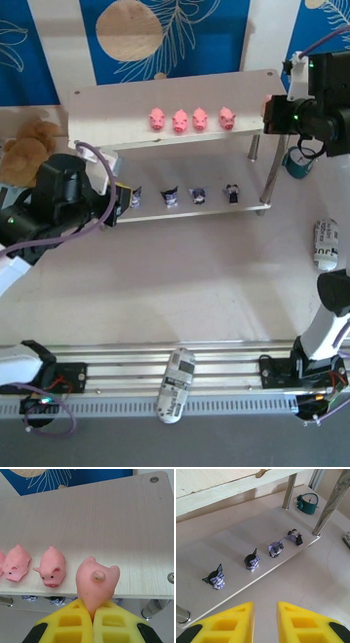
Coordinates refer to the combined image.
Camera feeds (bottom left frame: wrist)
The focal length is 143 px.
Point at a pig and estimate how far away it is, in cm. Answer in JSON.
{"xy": [52, 567], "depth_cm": 16.3}
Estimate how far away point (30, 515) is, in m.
0.256
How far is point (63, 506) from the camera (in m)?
0.245
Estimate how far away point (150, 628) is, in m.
0.059
